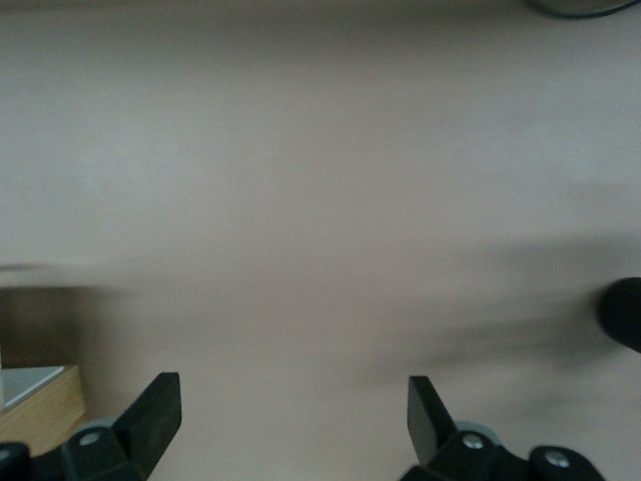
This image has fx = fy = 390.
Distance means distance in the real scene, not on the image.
measured distance point x=308, y=168 to point x=33, y=39 ... 39.6 cm
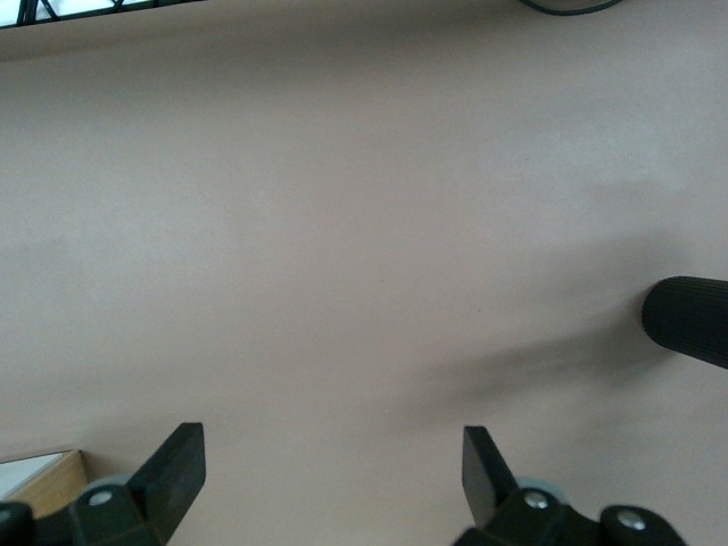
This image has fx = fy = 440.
measured distance point x=485, y=505 to point x=549, y=416 ... 52.1 cm
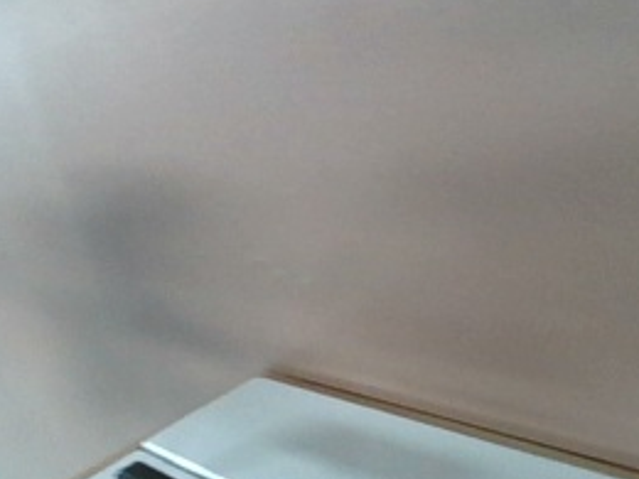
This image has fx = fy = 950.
measured distance point x=246, y=276 to point x=502, y=202 ... 26.4 cm
